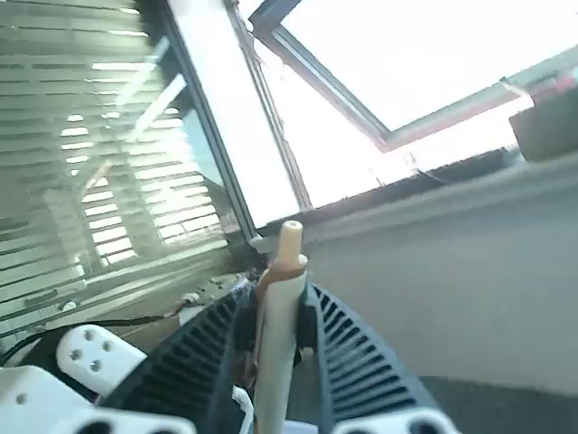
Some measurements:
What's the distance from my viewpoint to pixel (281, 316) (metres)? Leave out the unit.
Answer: 0.120
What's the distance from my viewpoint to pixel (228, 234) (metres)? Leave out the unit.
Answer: 0.853
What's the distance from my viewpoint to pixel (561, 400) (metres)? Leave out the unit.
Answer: 0.479
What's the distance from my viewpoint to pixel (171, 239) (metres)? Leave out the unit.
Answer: 0.793
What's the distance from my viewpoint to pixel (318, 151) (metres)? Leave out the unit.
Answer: 1.007
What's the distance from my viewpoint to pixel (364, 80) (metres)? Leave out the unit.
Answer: 1.004
